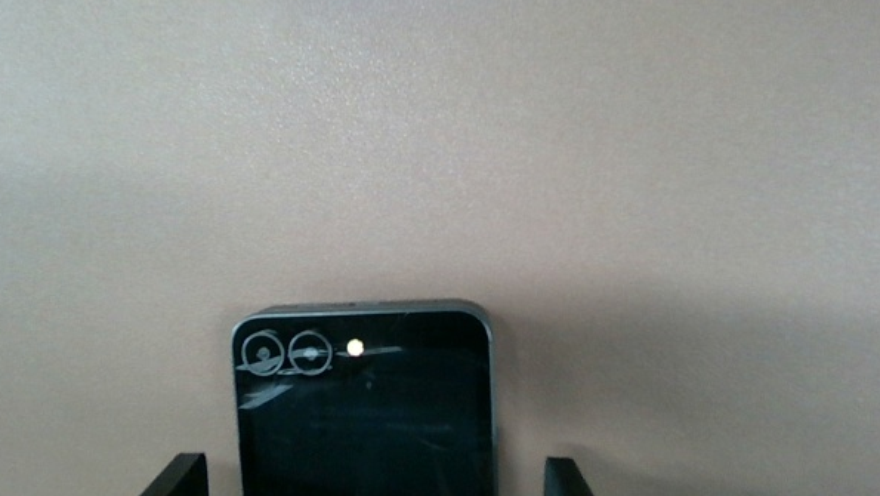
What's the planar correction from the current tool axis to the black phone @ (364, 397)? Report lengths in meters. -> left 0.004 metres, then up 0.024 metres
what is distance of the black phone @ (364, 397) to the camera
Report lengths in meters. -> 0.155 metres
